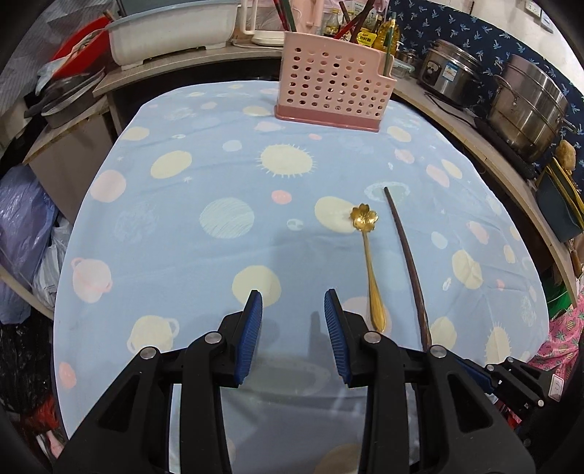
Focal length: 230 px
<question>Who is nearer to the camera, the pink perforated plastic utensil basket located at x=330, y=97 or the point at x=419, y=333?</question>
<answer>the point at x=419, y=333</answer>
<question>dist the spoon located at x=368, y=262 to the point at x=317, y=305, in centimetres?</question>
<answer>around 6.2 centimetres</answer>
<question>Which is further into the scene, the chopstick located at x=406, y=255 or the point at x=269, y=357?</question>
<answer>the chopstick located at x=406, y=255</answer>
<question>what's the real distance the pink perforated plastic utensil basket located at x=330, y=97 to the chopstick located at x=406, y=255
Answer in centimetres.</question>
<answer>around 26.0 centimetres</answer>
